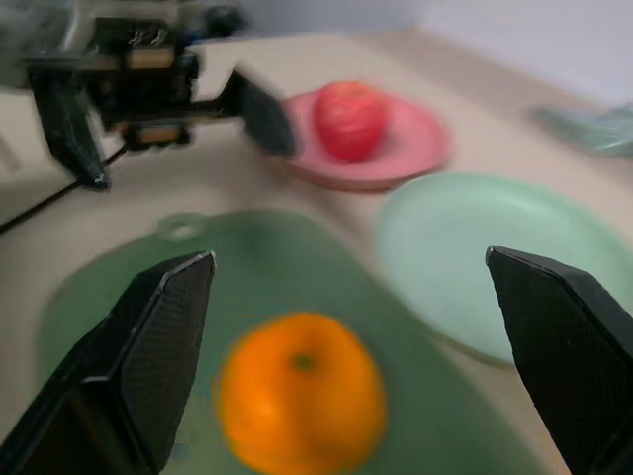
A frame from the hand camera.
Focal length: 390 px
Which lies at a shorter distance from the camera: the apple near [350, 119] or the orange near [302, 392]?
The orange
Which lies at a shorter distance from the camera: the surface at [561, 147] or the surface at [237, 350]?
The surface at [237, 350]
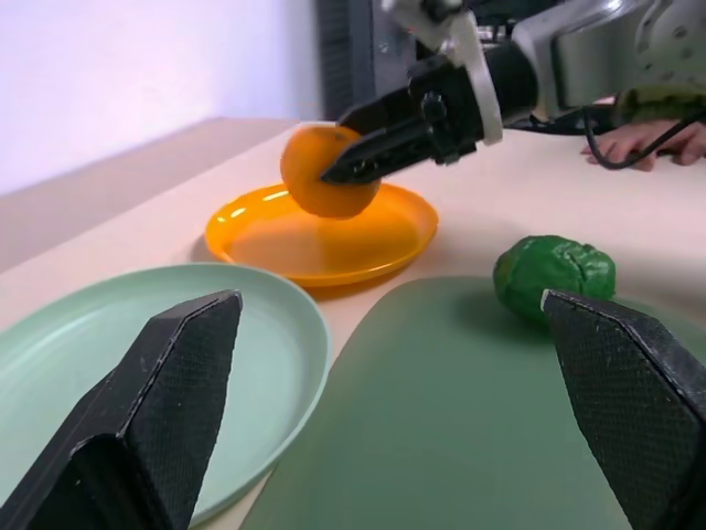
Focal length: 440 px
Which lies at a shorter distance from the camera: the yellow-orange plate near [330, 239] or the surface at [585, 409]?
The surface at [585, 409]
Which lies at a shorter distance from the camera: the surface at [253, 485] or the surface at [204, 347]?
The surface at [204, 347]
